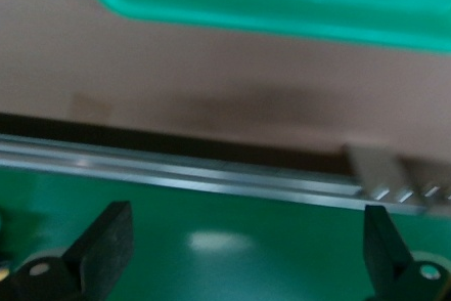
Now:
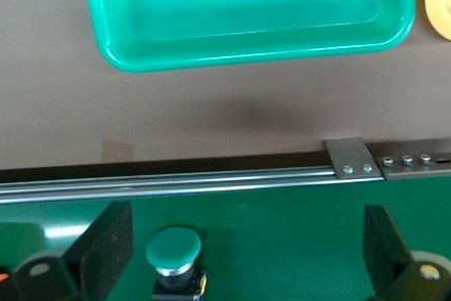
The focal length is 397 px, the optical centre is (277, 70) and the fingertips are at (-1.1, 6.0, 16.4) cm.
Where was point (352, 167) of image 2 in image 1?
[387, 187]
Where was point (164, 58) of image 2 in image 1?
[171, 7]
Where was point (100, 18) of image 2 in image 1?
out of view
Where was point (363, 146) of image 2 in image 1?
[398, 163]
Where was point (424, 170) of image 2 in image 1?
out of view
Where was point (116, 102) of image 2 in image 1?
[97, 50]
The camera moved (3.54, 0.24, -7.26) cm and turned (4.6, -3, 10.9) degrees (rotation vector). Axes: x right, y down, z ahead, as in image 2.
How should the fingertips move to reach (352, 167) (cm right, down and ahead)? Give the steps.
Match in image 1: (387, 187)
Lens distortion: small
With the camera's turn undone = (387, 187) rotated by (-4.6, 3, -10.9) degrees = (437, 199)
Disparity in x = 437 - 352 = 85 px
Pixels from centre = 437 - 277 = 160 px
Depth = (focal length * move right - pixels from centre * move ahead) / disparity = (397 * 3.54 - 160 * (-7.26)) / 85 = (1405.38 - (-1161.6)) / 85 = 2566.98 / 85 = 30.2 cm
Right of the camera = (x - centre x) * depth / focal length = (352 - 277) * 30.2 / 397 = 5.7 cm
Down from the camera = (y - centre y) * depth / focal length = (167 - 70) * 30.2 / 397 = 7.4 cm
From the fingertips = (right, down, depth) - fingertips = (5.7, 7.4, 30.2) - (-1.1, 6.0, 16.4) = (6.8, 1.4, 13.8) cm
If I closed now, would that point be between the fingertips? no
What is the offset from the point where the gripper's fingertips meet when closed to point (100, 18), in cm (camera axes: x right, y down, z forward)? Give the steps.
Match in image 1: out of view, so can't triangulate
Estimated depth ≈ 30.9 cm
Right of the camera = (x - centre x) * depth / focal length = (100 - 277) * 30.9 / 397 = -13.8 cm
Down from the camera = (y - centre y) * depth / focal length = (18 - 70) * 30.9 / 397 = -4.0 cm
From the fingertips = (right, down, depth) - fingertips = (-13.8, -4.0, 30.9) - (-1.1, 6.0, 16.4) = (-12.7, -10.0, 14.5) cm
If I closed now, would that point be between the fingertips? no
